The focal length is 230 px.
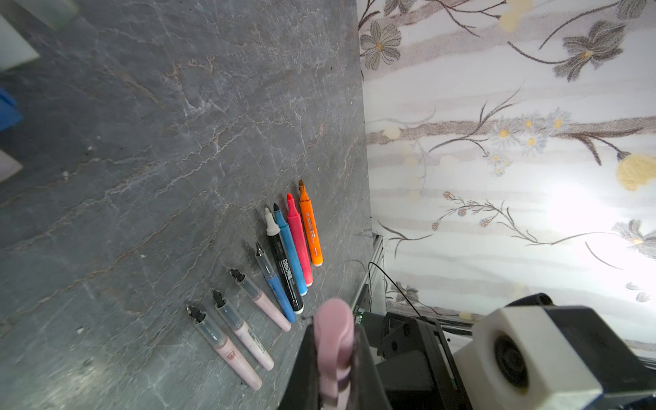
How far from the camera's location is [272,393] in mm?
260

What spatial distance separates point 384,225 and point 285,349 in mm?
534

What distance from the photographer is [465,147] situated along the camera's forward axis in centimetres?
59.2

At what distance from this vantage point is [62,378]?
10.9 cm

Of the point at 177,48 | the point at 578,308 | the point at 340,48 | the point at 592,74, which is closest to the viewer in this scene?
the point at 578,308

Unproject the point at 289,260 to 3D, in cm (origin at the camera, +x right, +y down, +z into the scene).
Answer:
(-5.0, 6.2, 26.0)

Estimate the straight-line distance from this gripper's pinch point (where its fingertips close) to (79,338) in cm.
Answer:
12.9

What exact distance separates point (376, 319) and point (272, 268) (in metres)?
0.350

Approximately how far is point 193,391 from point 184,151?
0.542 feet

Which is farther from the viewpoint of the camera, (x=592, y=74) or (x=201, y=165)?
(x=592, y=74)

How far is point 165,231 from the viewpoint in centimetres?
15.0

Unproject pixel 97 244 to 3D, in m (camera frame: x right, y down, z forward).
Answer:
(-0.123, 0.020, 0.120)

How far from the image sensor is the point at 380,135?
659 mm

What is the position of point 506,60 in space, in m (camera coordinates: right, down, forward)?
(0.379, -0.292, 0.502)

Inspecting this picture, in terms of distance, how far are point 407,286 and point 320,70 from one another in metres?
0.713

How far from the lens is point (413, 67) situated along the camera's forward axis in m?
0.571

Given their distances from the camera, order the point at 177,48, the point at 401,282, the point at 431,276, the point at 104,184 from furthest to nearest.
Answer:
the point at 401,282 → the point at 431,276 → the point at 177,48 → the point at 104,184

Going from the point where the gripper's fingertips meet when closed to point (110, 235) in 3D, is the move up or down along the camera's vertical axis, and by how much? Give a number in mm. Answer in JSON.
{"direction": "up", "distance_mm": 34}

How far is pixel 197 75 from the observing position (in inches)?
6.60

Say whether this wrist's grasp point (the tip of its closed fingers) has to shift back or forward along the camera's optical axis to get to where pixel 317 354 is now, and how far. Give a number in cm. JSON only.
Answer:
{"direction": "back", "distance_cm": 3.0}

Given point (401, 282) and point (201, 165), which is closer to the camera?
point (201, 165)

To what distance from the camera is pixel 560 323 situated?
91 mm

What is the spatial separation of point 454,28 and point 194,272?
0.660 meters

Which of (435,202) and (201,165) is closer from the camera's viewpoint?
(201,165)

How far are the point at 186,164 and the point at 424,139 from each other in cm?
59.2

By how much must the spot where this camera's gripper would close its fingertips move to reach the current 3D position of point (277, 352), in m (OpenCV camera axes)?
(-0.066, 0.113, 0.171)

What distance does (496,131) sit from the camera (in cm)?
55.4
